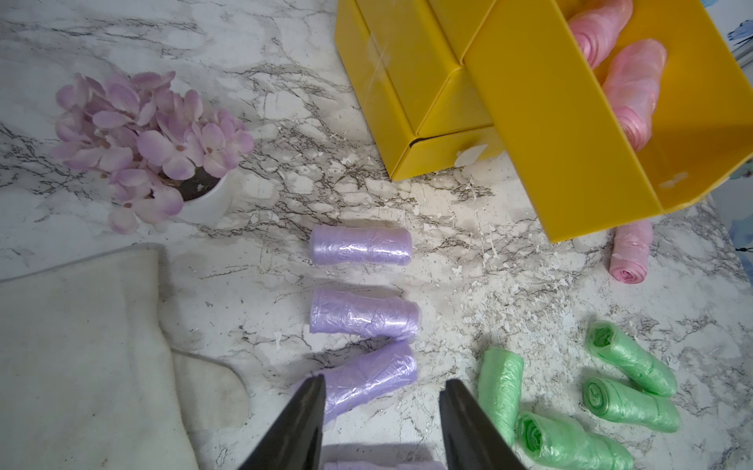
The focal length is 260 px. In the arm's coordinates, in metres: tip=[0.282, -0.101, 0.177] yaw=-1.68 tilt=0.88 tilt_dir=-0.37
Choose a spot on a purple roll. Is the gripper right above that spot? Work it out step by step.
Purple roll: pixel (338, 243)
Spot straight below the gripper: (327, 364)
Gap right in the picture ≈ 0.000 m
Gap up in the picture ≈ 0.099 m
Picture right, in the arm's axes = (cos(yaw), sin(yaw)) = (cos(-1.68), sin(-1.68)) = (-0.109, -0.994)
Picture up, in the arm's axes = (-sin(yaw), cos(yaw)) = (0.994, -0.109)
Move = gap right × picture right + gap up × picture up = 0.000 × (-0.109, -0.994) + 0.099 × (0.994, -0.109) = (0.098, -0.011) m
New position = tip + move = (0.282, -0.101) + (0.098, -0.011) = (0.380, -0.112) m
Length of the move = √(0.098² + (-0.011)²) = 0.099 m
Lined up (within 0.02 m)? 0.099 ≥ 0.02, so no
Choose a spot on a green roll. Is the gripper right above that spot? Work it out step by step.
Green roll: pixel (613, 346)
Spot straight below the gripper: (327, 364)
Gap right in the picture ≈ 0.320 m
Gap up in the picture ≈ 0.015 m
Picture right, in the arm's axes = (cos(yaw), sin(yaw)) = (cos(-1.68), sin(-1.68)) = (-0.109, -0.994)
Picture up, in the arm's axes = (-sin(yaw), cos(yaw)) = (0.994, -0.109)
Move = gap right × picture right + gap up × picture up = 0.320 × (-0.109, -0.994) + 0.015 × (0.994, -0.109) = (-0.020, -0.320) m
New position = tip + move = (0.282, -0.101) + (-0.020, -0.320) = (0.262, -0.421) m
Length of the move = √((-0.020)² + (-0.320)²) = 0.321 m
Lined up (within 0.02 m)? 0.321 ≥ 0.02, so no
